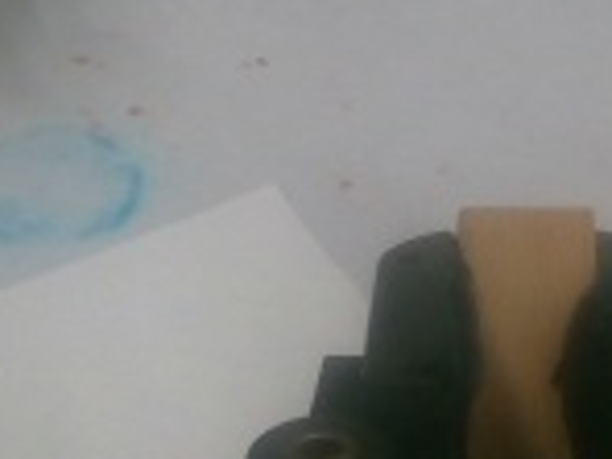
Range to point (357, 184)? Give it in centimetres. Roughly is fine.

28 centimetres

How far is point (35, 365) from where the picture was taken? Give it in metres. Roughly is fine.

0.25 metres

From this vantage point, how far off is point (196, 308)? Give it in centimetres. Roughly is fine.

26 centimetres

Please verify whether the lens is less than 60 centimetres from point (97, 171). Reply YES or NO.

YES

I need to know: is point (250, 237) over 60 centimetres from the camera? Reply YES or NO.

NO

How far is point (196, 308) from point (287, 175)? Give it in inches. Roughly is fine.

2 inches

